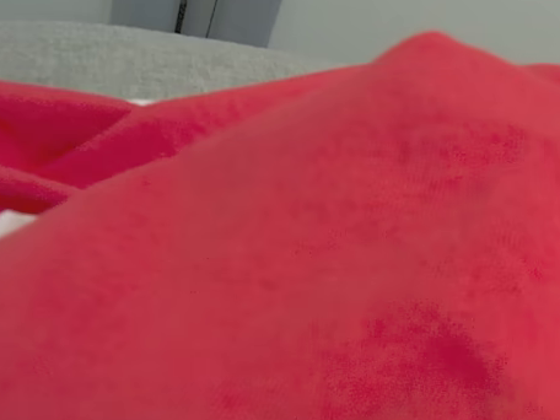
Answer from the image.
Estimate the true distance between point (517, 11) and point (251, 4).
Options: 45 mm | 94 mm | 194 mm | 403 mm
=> 194 mm
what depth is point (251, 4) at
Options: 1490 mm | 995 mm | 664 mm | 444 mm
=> 444 mm
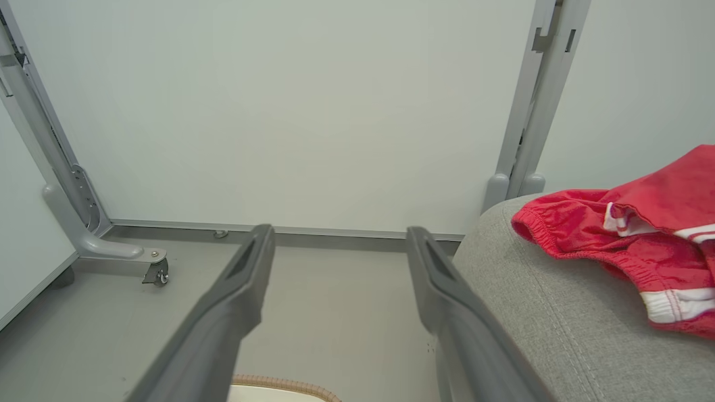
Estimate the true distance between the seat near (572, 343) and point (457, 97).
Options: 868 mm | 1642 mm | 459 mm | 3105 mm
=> 459 mm
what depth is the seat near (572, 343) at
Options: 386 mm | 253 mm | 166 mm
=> 253 mm
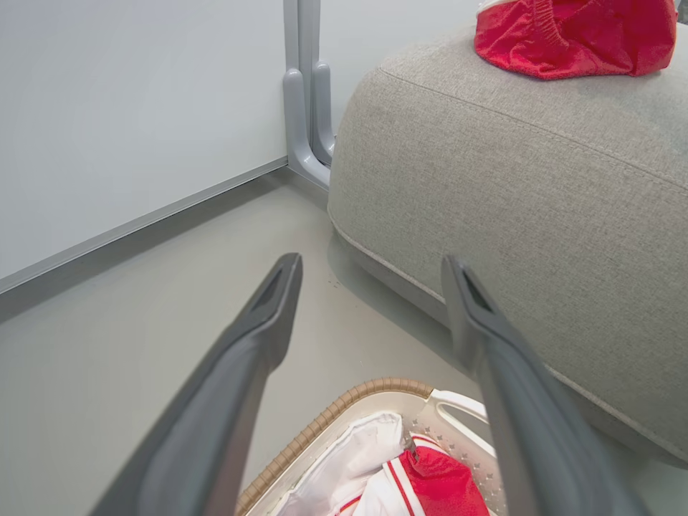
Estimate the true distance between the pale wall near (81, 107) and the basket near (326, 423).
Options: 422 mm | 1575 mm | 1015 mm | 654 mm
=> 422 mm
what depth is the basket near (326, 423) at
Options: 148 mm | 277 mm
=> 277 mm
